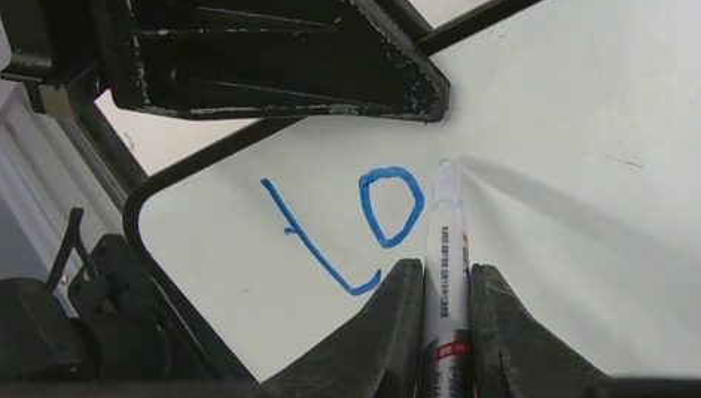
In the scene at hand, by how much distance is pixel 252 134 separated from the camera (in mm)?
213

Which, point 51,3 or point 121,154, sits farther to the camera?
point 121,154

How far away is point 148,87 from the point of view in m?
0.172

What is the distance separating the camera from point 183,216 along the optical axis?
23.4cm

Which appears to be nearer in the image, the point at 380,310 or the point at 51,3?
the point at 380,310

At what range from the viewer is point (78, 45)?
164 millimetres

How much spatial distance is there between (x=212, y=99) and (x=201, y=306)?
0.328 feet

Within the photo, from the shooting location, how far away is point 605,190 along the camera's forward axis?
190 millimetres

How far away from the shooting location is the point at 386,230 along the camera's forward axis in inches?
8.31

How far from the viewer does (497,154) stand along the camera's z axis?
0.185 meters

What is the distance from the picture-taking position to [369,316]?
10.7cm

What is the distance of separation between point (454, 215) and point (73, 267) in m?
0.470

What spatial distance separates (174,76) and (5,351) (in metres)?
0.278

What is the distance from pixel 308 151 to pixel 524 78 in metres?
0.072

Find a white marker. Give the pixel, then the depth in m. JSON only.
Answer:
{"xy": [447, 275], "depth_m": 0.135}

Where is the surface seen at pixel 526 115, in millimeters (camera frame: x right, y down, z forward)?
(50, -24, 178)

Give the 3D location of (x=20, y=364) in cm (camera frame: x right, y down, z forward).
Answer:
(-17.8, 9.0, 38.5)

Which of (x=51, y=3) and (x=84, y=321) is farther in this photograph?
(x=84, y=321)
